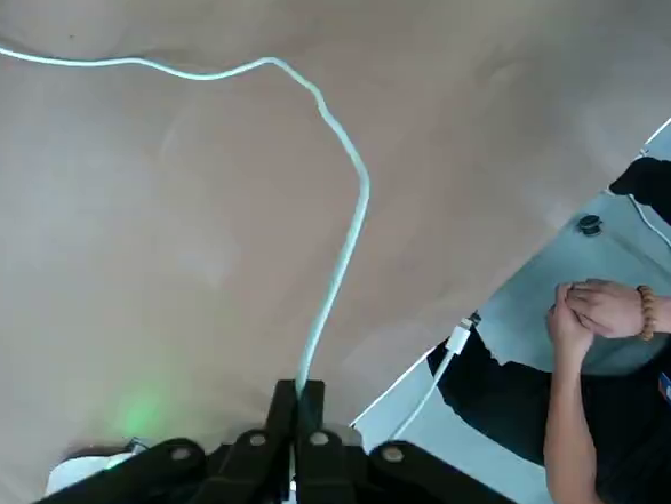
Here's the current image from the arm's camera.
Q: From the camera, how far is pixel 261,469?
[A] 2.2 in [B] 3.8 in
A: B
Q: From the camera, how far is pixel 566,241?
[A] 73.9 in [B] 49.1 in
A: B
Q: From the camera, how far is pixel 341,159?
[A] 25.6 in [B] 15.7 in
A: B
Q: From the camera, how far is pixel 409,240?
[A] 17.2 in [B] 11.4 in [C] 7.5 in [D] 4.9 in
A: A
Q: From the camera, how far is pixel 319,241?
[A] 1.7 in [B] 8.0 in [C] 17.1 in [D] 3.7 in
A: C
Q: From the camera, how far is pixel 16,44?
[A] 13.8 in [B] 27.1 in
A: A
